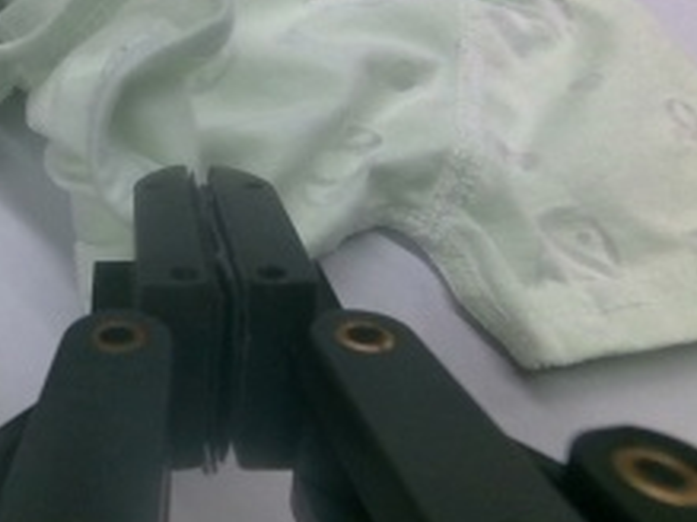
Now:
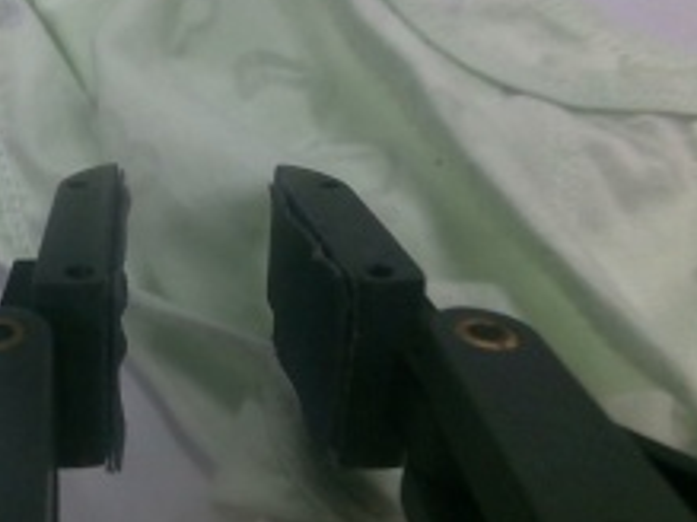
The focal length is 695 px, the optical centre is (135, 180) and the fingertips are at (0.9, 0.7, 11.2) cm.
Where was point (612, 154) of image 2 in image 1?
[507, 19]
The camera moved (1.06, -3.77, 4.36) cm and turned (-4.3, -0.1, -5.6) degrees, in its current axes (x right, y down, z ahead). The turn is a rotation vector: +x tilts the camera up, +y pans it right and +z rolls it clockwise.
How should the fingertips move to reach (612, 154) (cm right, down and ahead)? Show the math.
Same point in image 1: (507, 19)
Lens distortion: small
Corrected for the turn = (507, 19) rotated by (4.3, 0.1, 5.6) degrees = (532, 1)
Parallax in y = 1 - 154 = -153 px
Pixels from centre = 1 - 180 = -179 px
Depth = (focal length · move down - pixels from centre · move ahead) / parallax = (695 · (-3.77) - (-179) · 4.36) / (-153) = (-2620.15 - (-780.44)) / (-153) = -1839.71 / (-153) = 12.0 cm
Right of the camera = (x - centre x) · depth / focal length = (612 - 135) · 12.0 / 695 = 8.2 cm
Down from the camera = (y - centre y) · depth / focal length = (154 - 180) · 12.0 / 695 = -0.4 cm
Offset = (right, down, depth) - fingertips = (8.2, -0.4, 12.0) - (0.9, 0.7, 11.2) = (7.3, -1.1, 0.8) cm
Between the fingers? no
